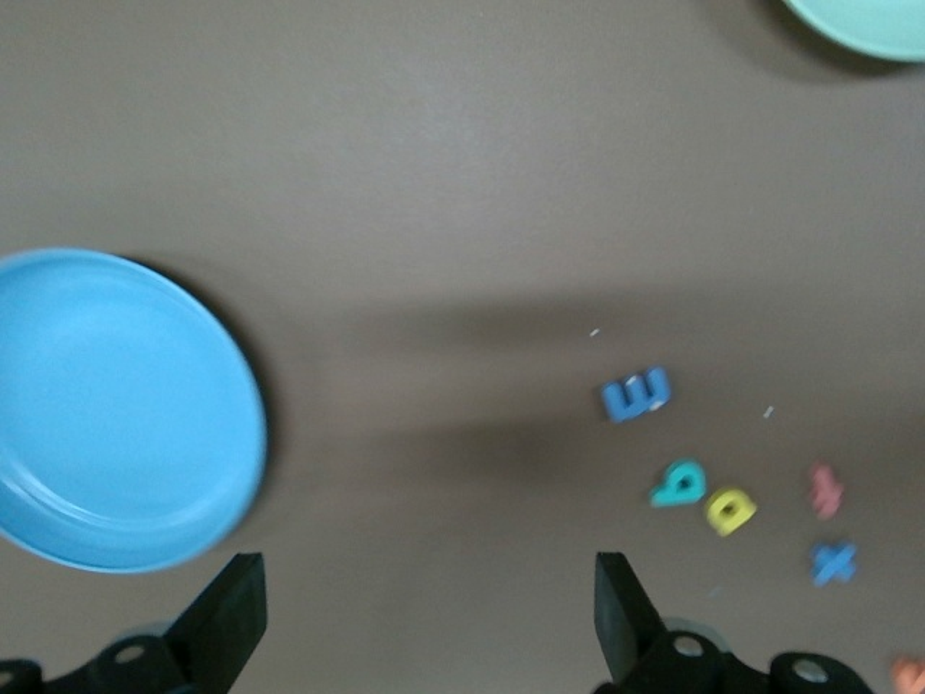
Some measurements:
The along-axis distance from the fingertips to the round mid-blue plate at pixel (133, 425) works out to 18.0 centimetres.
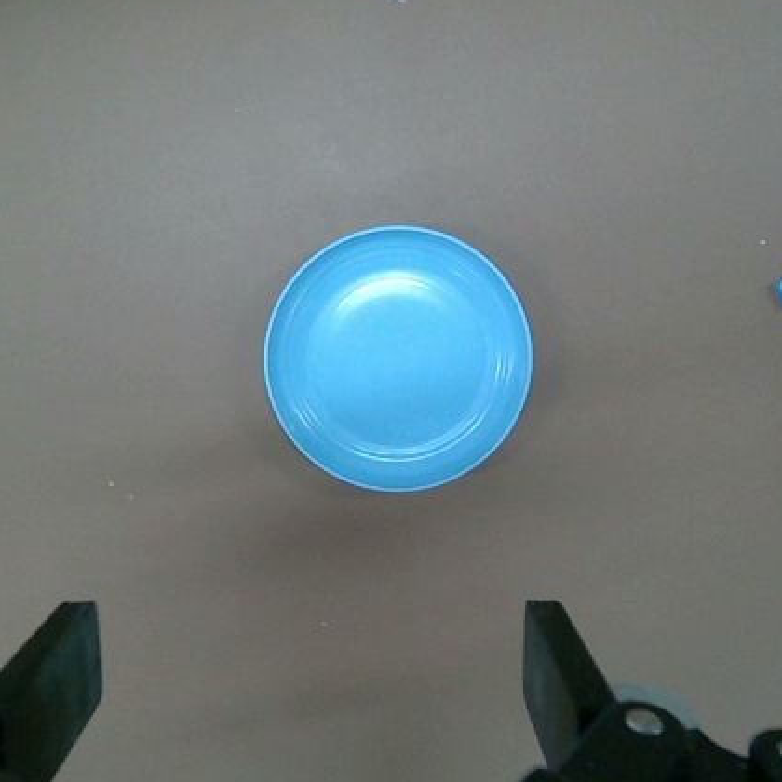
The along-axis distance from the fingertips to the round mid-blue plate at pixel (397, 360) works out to 39.0 centimetres.
